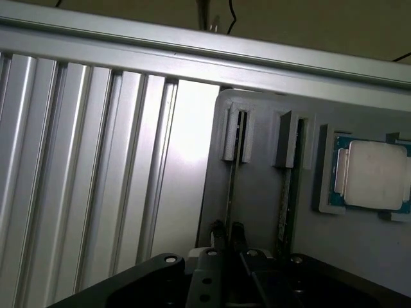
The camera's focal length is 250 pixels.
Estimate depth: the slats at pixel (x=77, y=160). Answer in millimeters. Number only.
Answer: 178
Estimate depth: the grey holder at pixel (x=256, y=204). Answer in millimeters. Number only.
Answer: 170
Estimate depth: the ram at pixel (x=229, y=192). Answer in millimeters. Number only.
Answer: 170
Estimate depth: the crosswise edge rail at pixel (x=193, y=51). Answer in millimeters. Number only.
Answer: 181
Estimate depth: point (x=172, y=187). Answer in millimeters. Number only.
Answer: 176
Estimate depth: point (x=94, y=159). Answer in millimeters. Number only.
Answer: 178
